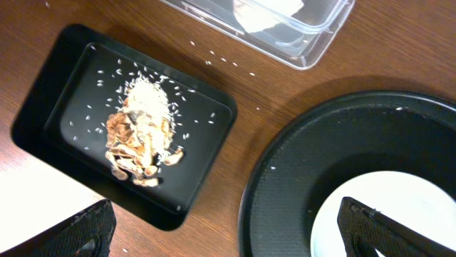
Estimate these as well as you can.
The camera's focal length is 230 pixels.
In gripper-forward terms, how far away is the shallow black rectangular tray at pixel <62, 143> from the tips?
Around 23 centimeters to go.

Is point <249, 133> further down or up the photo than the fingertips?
In the photo, point <249, 133> appears further up.

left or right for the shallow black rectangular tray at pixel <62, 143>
Left, as far as I can tell.

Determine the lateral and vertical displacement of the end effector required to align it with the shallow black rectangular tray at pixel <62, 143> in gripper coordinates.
Shift 25 centimeters to the left and 10 centimeters down.

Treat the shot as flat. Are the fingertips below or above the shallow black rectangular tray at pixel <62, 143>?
The fingertips appear below the shallow black rectangular tray at pixel <62, 143> in the shot.

